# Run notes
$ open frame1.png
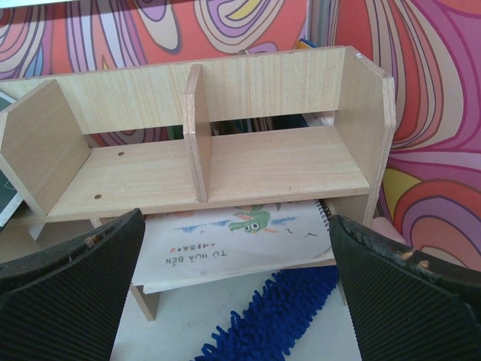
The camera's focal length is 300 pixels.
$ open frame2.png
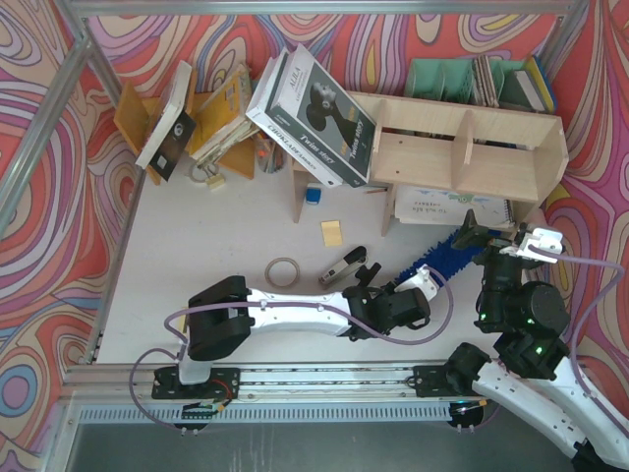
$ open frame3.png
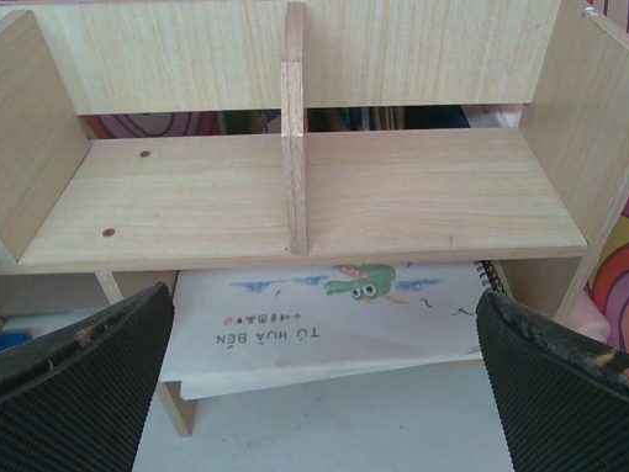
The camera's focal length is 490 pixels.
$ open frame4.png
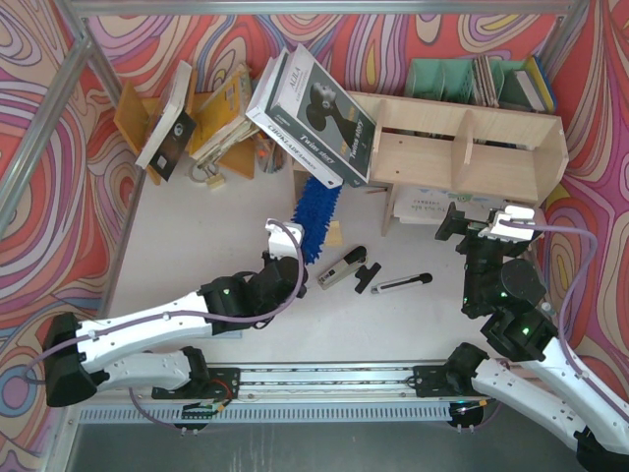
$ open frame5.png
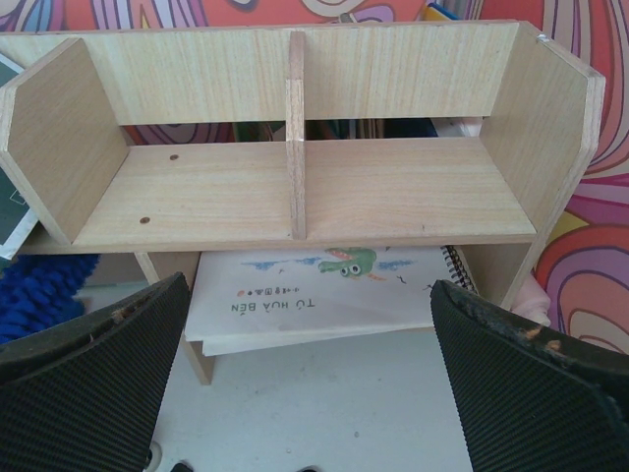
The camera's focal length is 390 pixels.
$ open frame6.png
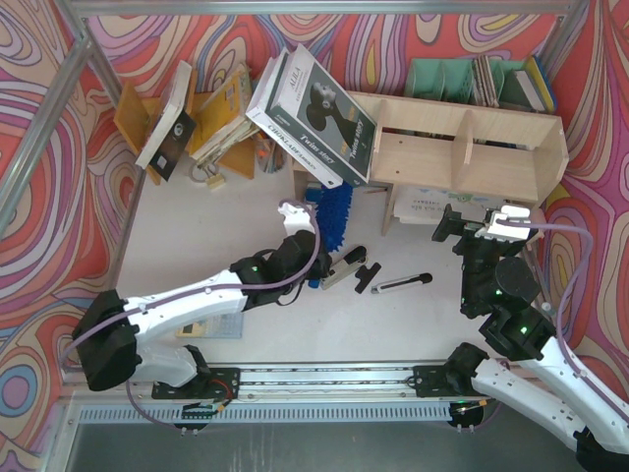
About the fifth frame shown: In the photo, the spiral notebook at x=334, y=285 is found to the right of the gripper.
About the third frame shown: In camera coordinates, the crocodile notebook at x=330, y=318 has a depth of 414 millimeters.
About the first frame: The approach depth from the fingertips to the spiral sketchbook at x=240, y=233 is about 141 millimeters.
